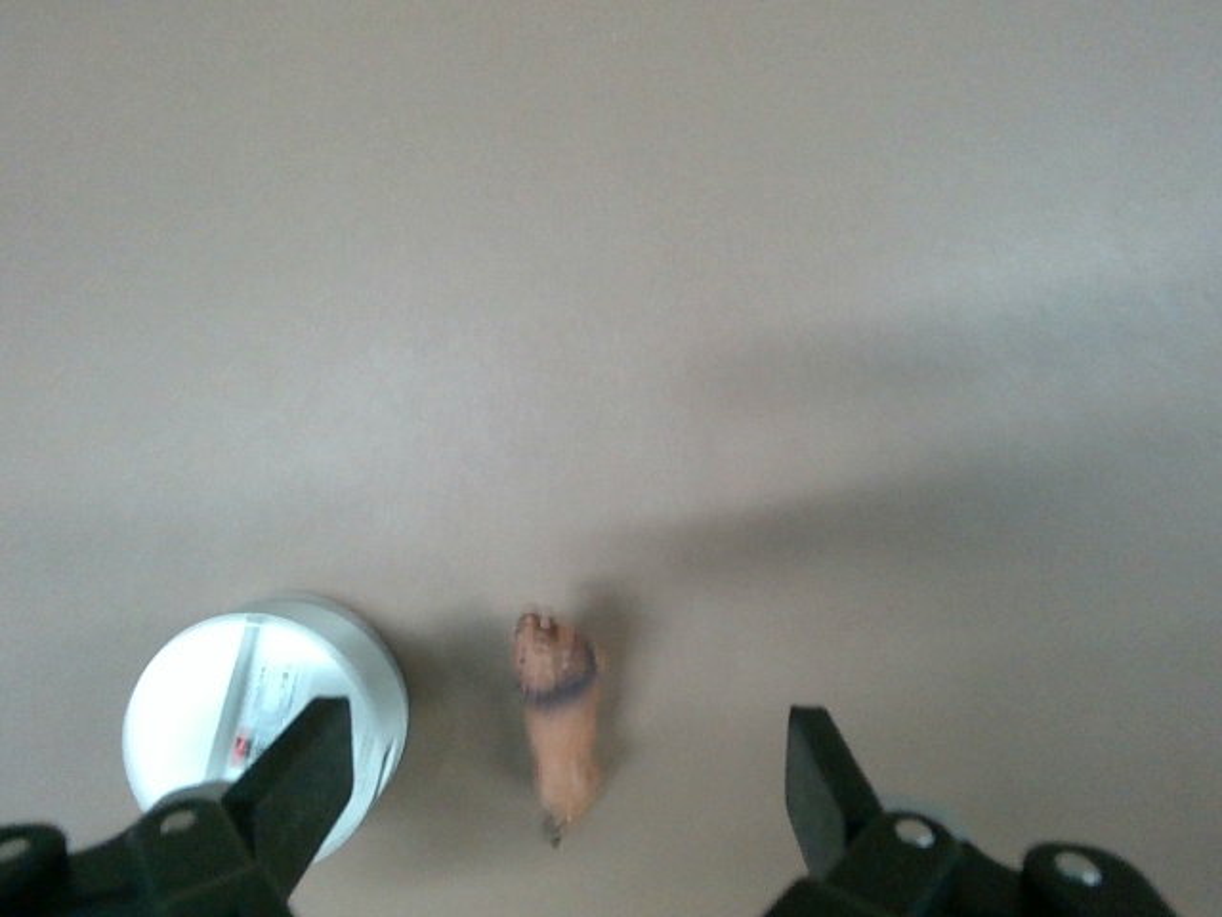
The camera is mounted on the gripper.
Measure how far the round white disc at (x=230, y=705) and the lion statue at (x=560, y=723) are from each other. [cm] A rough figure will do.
Straight line: 14 cm.
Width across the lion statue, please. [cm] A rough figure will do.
Probably around 3 cm.
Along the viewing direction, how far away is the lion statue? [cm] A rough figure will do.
It's about 29 cm away.
